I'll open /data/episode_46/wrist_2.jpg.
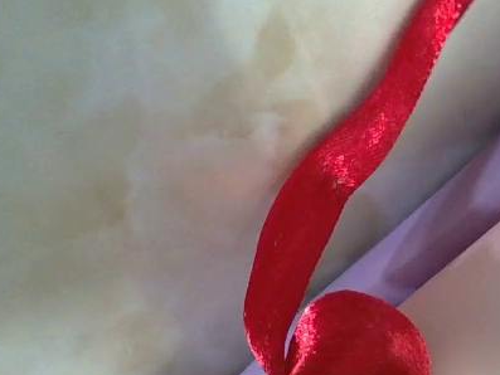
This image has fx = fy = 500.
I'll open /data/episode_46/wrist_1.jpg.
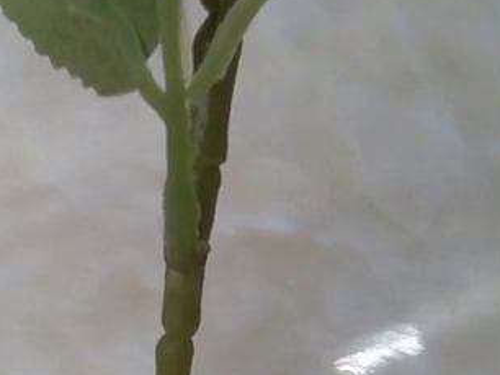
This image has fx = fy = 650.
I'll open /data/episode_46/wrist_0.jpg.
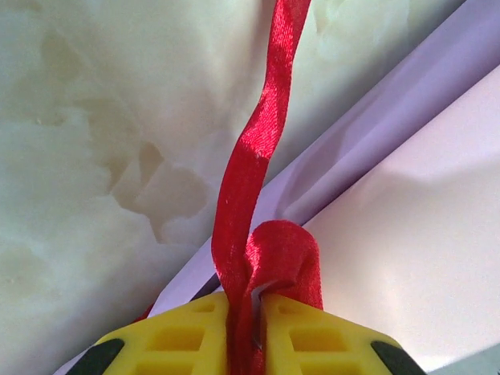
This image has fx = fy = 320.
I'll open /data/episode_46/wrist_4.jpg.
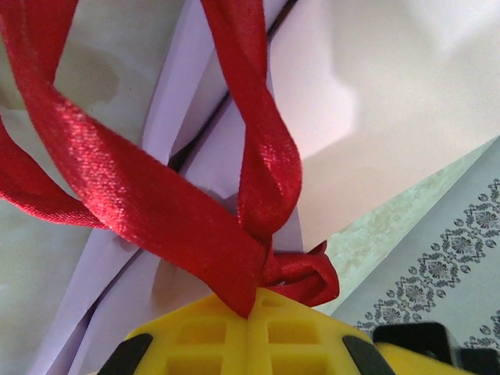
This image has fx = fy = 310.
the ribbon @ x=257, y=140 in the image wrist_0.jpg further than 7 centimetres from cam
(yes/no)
yes

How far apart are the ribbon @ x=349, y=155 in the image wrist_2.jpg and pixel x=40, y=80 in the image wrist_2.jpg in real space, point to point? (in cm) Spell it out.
six centimetres

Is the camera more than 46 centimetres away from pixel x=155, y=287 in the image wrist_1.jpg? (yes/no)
no

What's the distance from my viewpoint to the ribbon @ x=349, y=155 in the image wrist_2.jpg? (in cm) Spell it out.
ten centimetres

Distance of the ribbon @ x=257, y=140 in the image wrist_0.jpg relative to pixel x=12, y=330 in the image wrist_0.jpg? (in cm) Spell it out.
eleven centimetres

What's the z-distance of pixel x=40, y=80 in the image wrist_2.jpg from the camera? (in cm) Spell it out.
seven centimetres

